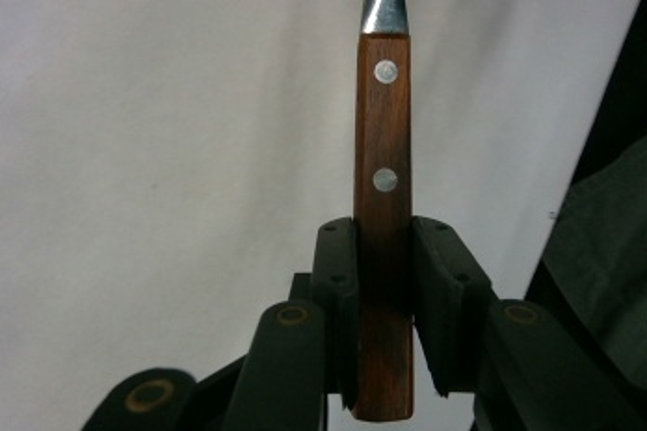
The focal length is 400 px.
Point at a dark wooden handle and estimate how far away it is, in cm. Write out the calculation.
Location: (383, 203)
Endpoints: (382, 34), (382, 420)
Size in the image = 420 - 34 = 386 px
Real size ≈ 8.3 cm
Depth = focal length · real size / size in the image = 400 · 8.3 / 386 = 8.6 cm
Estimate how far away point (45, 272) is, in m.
0.13
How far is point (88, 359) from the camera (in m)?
0.13
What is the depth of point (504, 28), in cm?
15.8
